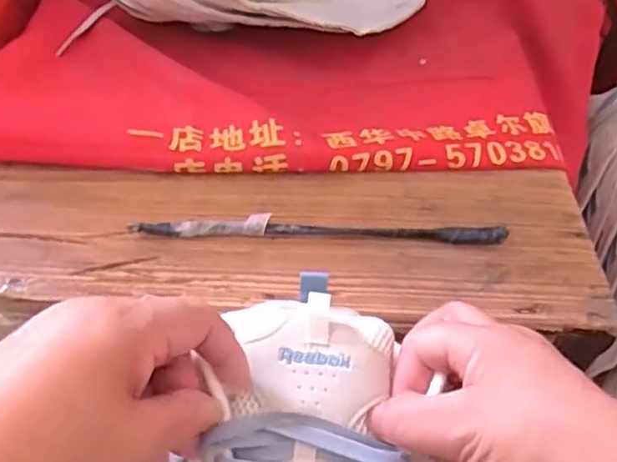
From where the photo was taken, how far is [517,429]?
0.250 metres

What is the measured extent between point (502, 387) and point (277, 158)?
22.8cm

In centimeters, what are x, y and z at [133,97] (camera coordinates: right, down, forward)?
(-12.0, -9.2, 45.8)

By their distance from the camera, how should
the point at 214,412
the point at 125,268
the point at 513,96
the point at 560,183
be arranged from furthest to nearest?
1. the point at 513,96
2. the point at 560,183
3. the point at 125,268
4. the point at 214,412

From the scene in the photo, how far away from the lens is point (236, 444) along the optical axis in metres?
0.303

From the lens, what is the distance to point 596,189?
63.5 centimetres

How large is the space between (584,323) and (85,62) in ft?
1.254

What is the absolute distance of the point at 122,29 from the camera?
50.6 centimetres

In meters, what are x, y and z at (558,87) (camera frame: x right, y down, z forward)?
(0.219, -0.126, 0.578)

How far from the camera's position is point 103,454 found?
233mm

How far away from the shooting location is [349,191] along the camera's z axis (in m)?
0.438

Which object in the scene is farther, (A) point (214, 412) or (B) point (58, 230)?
(B) point (58, 230)

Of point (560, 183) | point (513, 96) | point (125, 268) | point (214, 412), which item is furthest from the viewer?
point (513, 96)

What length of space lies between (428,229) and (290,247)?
0.088 meters

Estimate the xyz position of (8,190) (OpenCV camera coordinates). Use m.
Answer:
(-0.190, -0.026, 0.425)

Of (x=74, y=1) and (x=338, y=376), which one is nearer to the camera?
(x=338, y=376)

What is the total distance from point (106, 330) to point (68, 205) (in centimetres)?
20.1

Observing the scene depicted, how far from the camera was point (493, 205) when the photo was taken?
440mm

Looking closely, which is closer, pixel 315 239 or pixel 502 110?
pixel 315 239

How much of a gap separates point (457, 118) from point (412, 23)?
101 mm

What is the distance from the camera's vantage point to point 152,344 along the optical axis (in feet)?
0.843

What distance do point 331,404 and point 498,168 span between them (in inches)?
9.02

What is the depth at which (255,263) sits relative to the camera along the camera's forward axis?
40.3 centimetres
